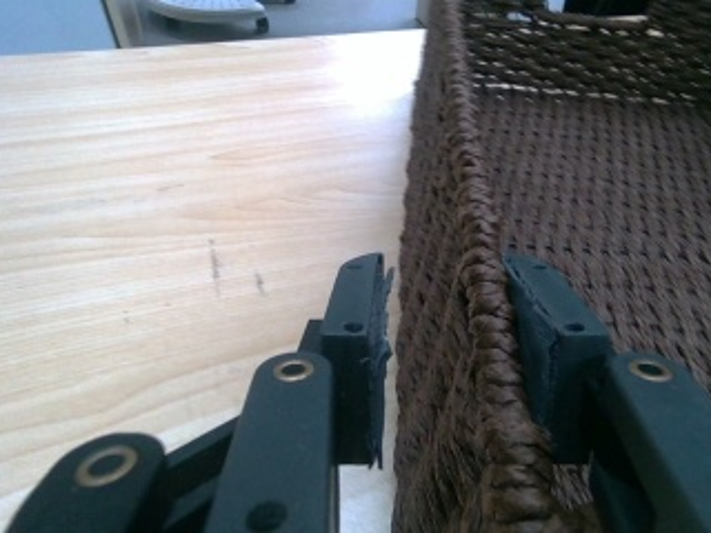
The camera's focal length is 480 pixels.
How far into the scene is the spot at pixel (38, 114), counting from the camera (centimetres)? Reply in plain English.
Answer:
The spot at pixel (38, 114) has a depth from the camera of 35.6 centimetres.
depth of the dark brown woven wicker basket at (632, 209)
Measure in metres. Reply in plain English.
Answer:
The camera sees the dark brown woven wicker basket at (632, 209) at a depth of 0.282 metres.
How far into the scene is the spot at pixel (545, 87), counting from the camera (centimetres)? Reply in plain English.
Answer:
Looking through the camera, the spot at pixel (545, 87) is about 37.3 centimetres away.
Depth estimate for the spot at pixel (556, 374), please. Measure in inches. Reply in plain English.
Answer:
Along the camera's viewing axis, the spot at pixel (556, 374) is 2.9 inches out.
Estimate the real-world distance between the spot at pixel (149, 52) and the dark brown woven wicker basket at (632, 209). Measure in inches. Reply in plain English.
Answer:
The spot at pixel (149, 52) and the dark brown woven wicker basket at (632, 209) are 16.1 inches apart.
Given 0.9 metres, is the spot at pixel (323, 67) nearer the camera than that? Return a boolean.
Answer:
true
